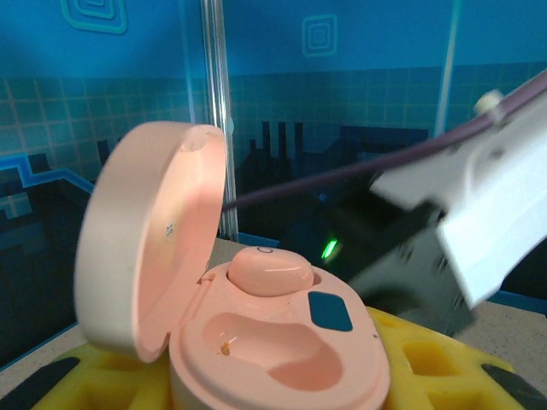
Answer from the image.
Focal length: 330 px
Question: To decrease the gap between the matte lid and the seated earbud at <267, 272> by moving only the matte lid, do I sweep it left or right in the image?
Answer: right

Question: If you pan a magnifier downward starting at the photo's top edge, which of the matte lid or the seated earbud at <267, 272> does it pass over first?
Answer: the matte lid

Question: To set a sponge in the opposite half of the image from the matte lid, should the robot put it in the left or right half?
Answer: right

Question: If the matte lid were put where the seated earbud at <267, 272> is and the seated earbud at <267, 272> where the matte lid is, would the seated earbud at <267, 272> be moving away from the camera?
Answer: no

